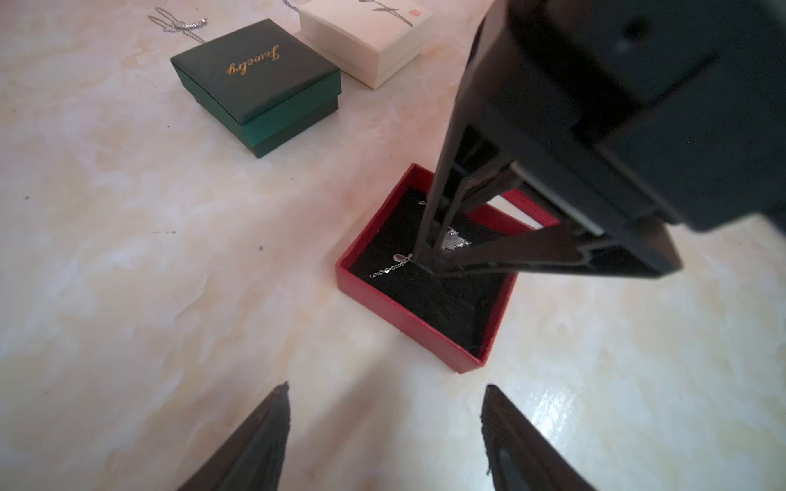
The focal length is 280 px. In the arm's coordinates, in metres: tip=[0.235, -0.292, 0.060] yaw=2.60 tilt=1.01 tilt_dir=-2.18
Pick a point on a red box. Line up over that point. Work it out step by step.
Red box: pixel (399, 312)
Going straight down, the gripper lands at: (378, 400)
Offset right in the image ≈ 0.007 m
Offset up in the image ≈ 0.035 m
Image right, in the arm's axes = (cos(yaw), sin(yaw)) = (cos(2.60), sin(2.60)) = (-0.857, 0.516)
Image up, in the arm's axes = (-sin(yaw), cos(yaw)) = (-0.516, -0.857)
Move = offset right * image right + offset up * image up = 0.007 * (-0.857, 0.516) + 0.035 * (-0.516, -0.857) = (-0.024, -0.026) m
Goal = tip + move = (0.235, -0.292) + (-0.024, -0.026) = (0.211, -0.318) m
Distance to move = sqrt((-0.024)^2 + (-0.026)^2) = 0.035 m
Already lined up (within 0.02 m)? 0.035 >= 0.02, so no
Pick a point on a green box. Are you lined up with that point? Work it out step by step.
Green box: pixel (263, 82)
Going straight down, the gripper lands at: (378, 400)
Offset right in the image ≈ -0.084 m
Offset up in the image ≈ 0.176 m
Image right, in the arm's axes = (cos(yaw), sin(yaw)) = (cos(2.60), sin(2.60)) = (-0.857, 0.516)
Image up, in the arm's axes = (-sin(yaw), cos(yaw)) = (-0.516, -0.857)
Move = offset right * image right + offset up * image up = -0.084 * (-0.857, 0.516) + 0.176 * (-0.516, -0.857) = (-0.019, -0.194) m
Goal = tip + move = (0.235, -0.292) + (-0.019, -0.194) = (0.216, -0.486) m
Distance to move = sqrt((-0.019)^2 + (-0.194)^2) = 0.195 m
Lined up (within 0.02 m)? 0.195 >= 0.02, so no
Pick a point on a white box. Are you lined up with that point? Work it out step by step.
White box: pixel (369, 36)
Going straight down, the gripper lands at: (378, 400)
Offset right in the image ≈ -0.013 m
Offset up in the image ≈ 0.245 m
Image right, in the arm's axes = (cos(yaw), sin(yaw)) = (cos(2.60), sin(2.60)) = (-0.857, 0.516)
Image up, in the arm's axes = (-sin(yaw), cos(yaw)) = (-0.516, -0.857)
Move = offset right * image right + offset up * image up = -0.013 * (-0.857, 0.516) + 0.245 * (-0.516, -0.857) = (-0.115, -0.217) m
Goal = tip + move = (0.235, -0.292) + (-0.115, -0.217) = (0.120, -0.509) m
Distance to move = sqrt((-0.115)^2 + (-0.217)^2) = 0.246 m
Lined up (within 0.02 m)? 0.246 >= 0.02, so no
